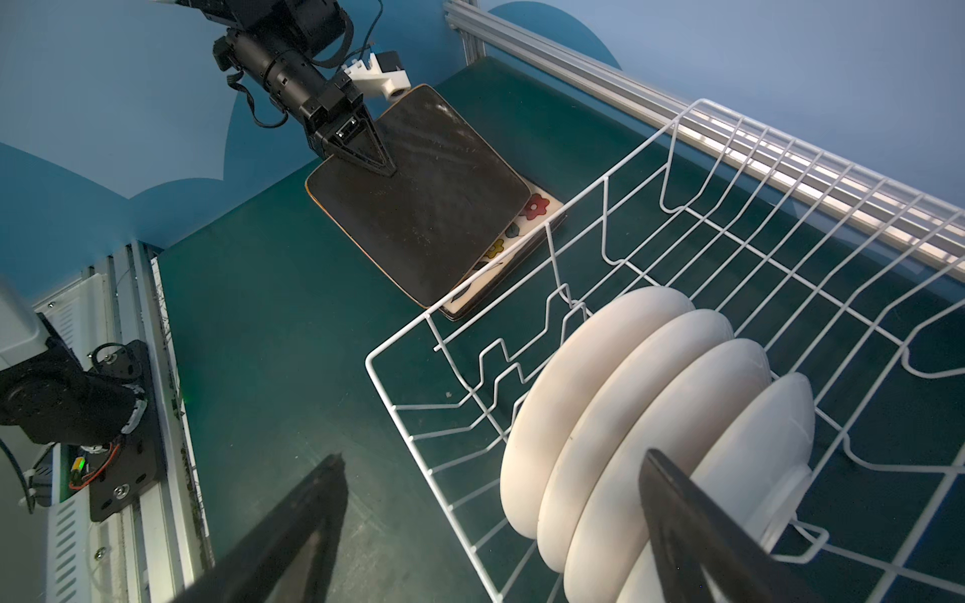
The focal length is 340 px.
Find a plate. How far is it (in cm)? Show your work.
Location: (594, 350)
Edges: (503, 505), (654, 286)
Size in pixels = √((654 − 503)² + (505 − 286)²) = 266 px
Real size ≈ 15.6 cm
Distance from the camera = focal length × real size ÷ size in pixels = 340 × 15.6 ÷ 266 = 19.9 cm
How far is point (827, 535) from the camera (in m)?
0.264
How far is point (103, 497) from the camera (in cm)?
36.0
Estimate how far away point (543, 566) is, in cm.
28.7
